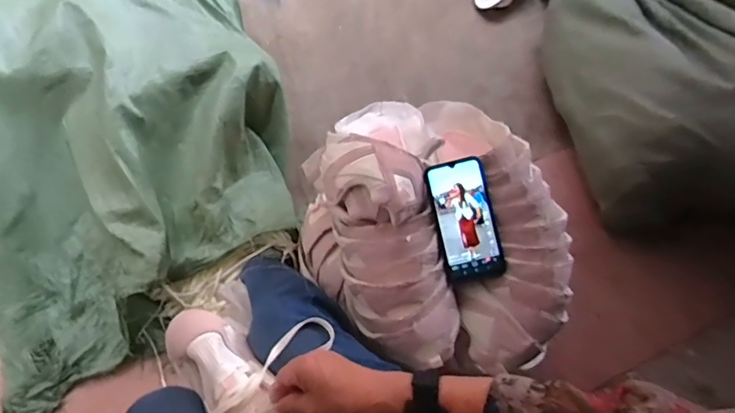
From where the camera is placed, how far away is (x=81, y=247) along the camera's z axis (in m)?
0.890

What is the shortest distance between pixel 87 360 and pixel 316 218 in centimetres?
52.3

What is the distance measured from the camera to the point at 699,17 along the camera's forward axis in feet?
3.713

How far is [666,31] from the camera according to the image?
1.153 metres

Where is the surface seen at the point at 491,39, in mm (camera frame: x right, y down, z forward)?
(357, -493, 1465)

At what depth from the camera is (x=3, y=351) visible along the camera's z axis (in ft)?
2.600

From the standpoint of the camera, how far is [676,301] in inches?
44.99

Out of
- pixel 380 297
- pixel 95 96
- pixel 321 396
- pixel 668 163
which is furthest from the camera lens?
pixel 668 163

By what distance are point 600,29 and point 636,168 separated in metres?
0.351

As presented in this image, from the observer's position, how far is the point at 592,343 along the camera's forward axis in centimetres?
106.9

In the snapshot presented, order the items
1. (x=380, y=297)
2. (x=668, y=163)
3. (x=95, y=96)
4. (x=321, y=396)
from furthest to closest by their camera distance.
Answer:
(x=668, y=163) > (x=95, y=96) > (x=380, y=297) > (x=321, y=396)

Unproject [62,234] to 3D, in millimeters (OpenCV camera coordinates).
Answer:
(-609, 55, 886)

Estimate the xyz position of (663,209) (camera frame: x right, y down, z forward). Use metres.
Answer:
(0.636, 0.009, 1.103)

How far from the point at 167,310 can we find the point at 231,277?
0.157 metres

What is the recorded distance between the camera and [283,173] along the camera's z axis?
1040 millimetres

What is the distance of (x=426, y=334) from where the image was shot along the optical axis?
2.039 ft

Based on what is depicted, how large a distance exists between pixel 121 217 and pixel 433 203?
570mm

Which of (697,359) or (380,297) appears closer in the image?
(380,297)

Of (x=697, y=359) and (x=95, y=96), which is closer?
(x=95, y=96)

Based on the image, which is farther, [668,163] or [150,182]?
[668,163]

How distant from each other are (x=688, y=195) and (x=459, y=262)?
70.3cm

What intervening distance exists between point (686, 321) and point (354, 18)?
1.159 metres

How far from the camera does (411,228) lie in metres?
0.646
